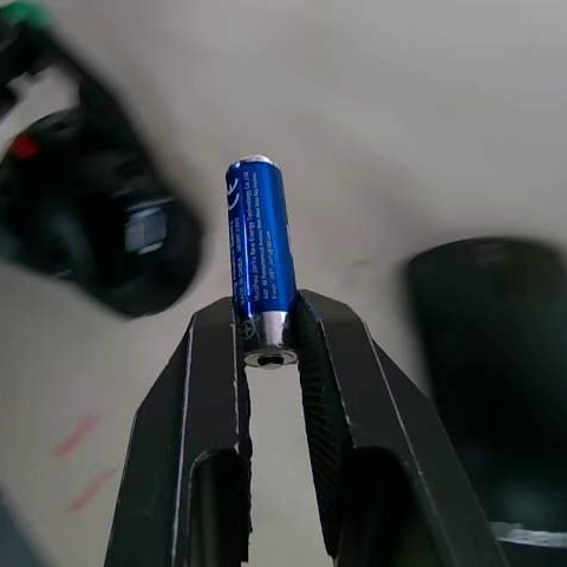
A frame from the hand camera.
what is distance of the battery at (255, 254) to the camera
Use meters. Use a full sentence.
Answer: Looking through the camera, the battery at (255, 254) is about 0.102 m away.
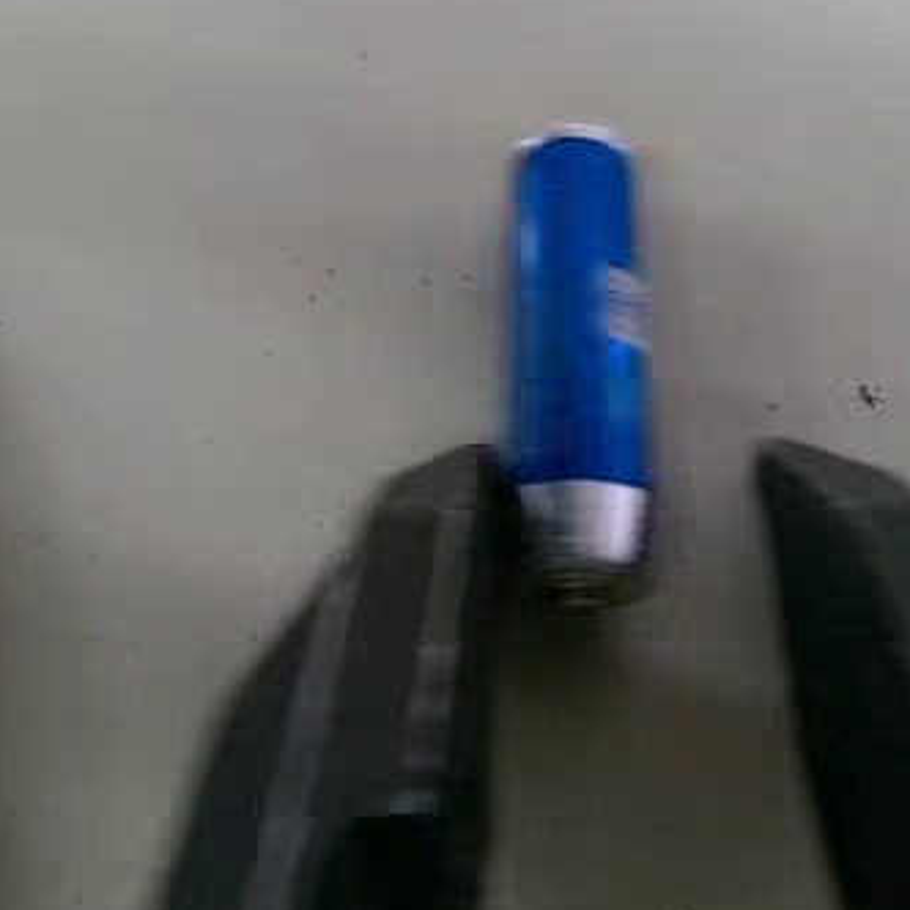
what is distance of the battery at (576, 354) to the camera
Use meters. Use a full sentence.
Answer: Looking through the camera, the battery at (576, 354) is about 0.100 m away.
